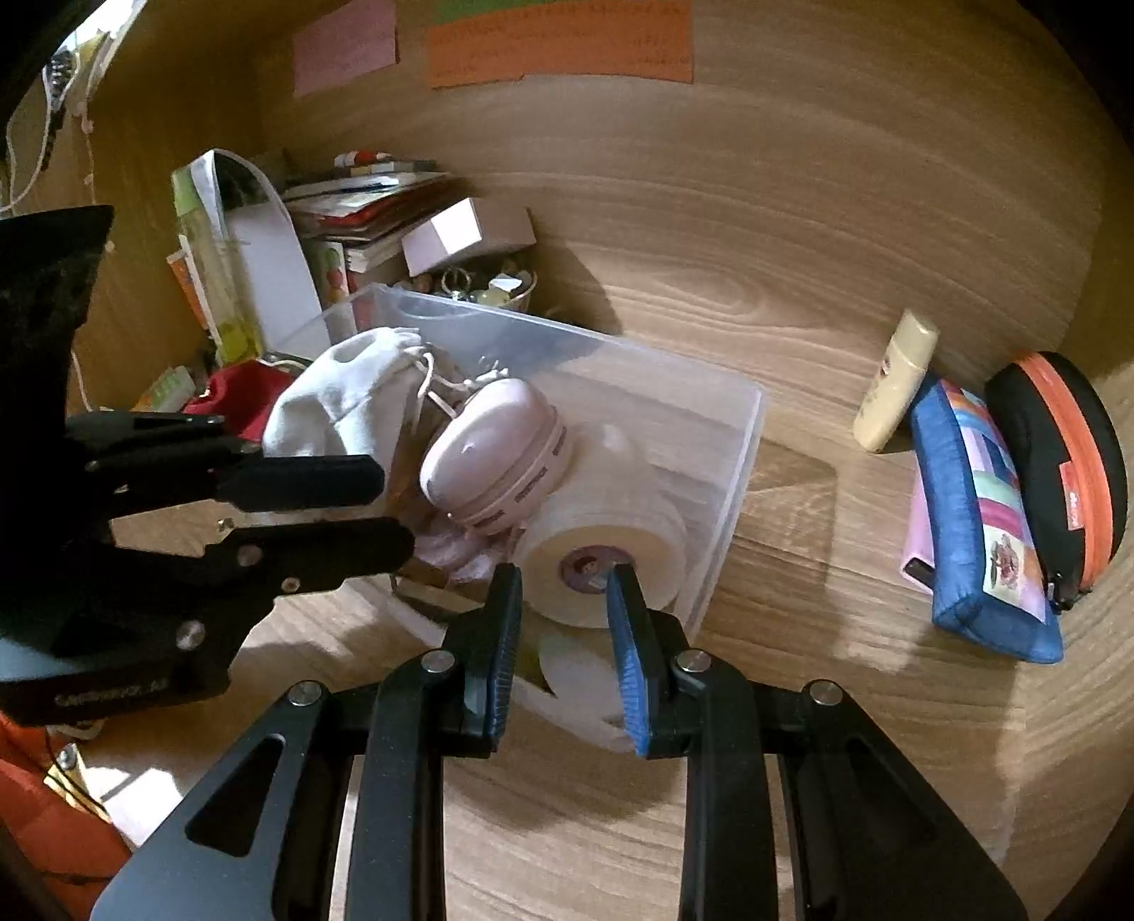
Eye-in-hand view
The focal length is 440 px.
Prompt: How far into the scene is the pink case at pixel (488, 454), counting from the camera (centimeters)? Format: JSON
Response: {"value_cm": 14.9}

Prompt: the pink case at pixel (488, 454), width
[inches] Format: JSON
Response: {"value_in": 2.2}

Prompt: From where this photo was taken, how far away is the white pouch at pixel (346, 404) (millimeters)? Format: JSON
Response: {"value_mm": 142}

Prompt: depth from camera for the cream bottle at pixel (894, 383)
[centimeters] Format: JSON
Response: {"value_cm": 21.3}

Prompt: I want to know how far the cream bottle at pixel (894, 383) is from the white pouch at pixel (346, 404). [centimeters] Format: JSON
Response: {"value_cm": 29.7}

